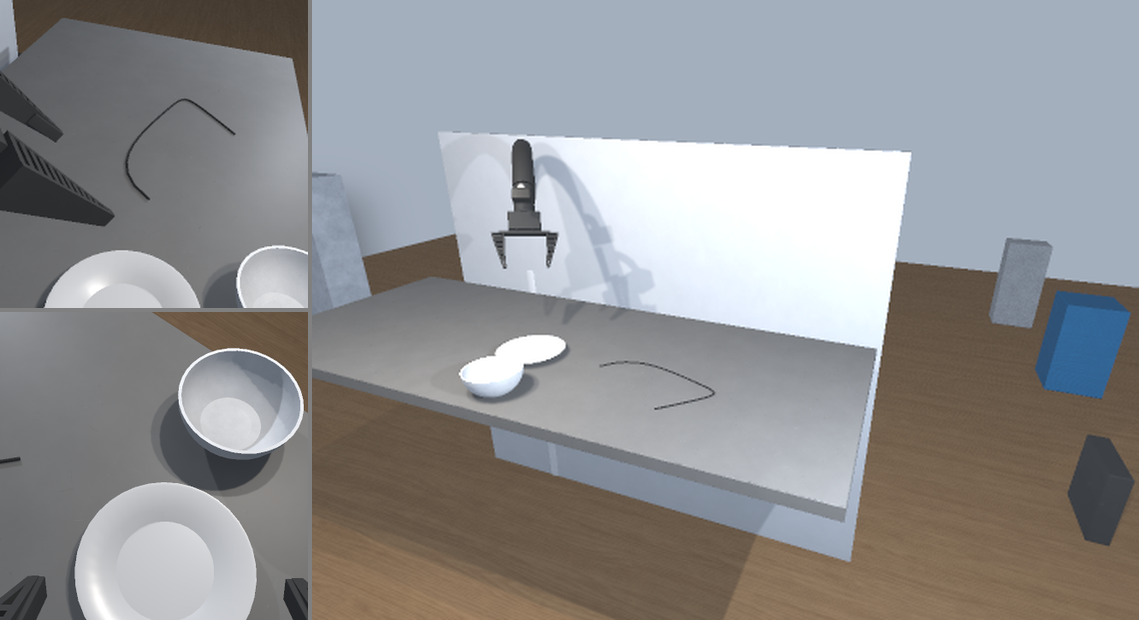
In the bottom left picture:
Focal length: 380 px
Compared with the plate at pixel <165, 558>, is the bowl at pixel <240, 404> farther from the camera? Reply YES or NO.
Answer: YES
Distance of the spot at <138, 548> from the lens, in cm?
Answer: Approx. 34.2 cm
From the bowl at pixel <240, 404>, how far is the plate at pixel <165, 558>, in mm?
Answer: Approx. 183 mm
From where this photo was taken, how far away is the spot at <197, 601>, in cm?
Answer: Approx. 32.5 cm
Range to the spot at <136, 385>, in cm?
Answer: Approx. 42.0 cm
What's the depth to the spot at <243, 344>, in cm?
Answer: Approx. 155.0 cm
